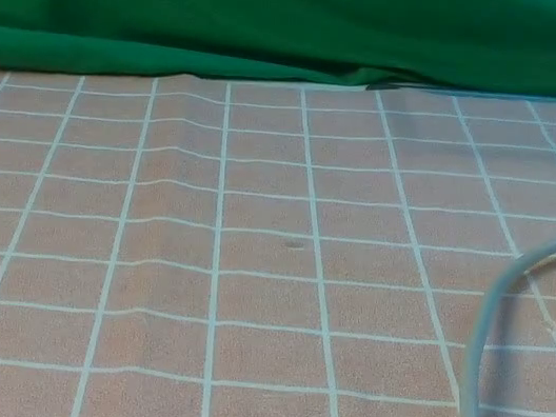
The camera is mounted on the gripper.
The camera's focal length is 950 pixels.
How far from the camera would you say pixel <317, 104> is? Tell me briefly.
Looks like 0.597 metres.
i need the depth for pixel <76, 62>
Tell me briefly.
Depth: 0.602 metres.
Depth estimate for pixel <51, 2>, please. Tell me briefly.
0.621 metres.
